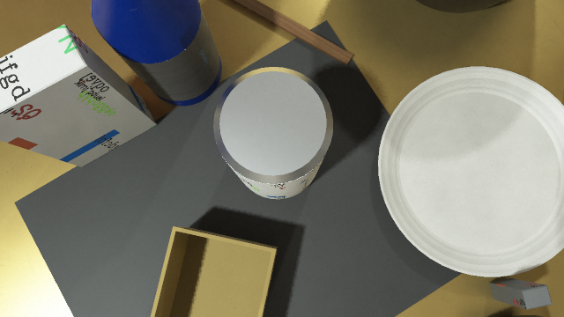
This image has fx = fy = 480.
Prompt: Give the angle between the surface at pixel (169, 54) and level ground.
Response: 90 deg

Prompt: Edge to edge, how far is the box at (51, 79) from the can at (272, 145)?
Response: 6.7 centimetres

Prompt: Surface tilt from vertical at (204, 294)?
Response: 90 deg

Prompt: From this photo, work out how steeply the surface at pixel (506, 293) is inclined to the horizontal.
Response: 90 deg

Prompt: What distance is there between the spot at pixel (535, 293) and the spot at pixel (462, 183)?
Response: 9.5 centimetres

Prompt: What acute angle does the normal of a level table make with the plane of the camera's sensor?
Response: 81 deg

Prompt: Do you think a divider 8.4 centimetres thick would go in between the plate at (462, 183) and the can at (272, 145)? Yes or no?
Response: no

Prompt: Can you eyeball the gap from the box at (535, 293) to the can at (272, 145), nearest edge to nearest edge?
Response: 15.4 centimetres

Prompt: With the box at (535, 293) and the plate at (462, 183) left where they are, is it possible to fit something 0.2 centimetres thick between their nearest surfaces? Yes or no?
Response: yes

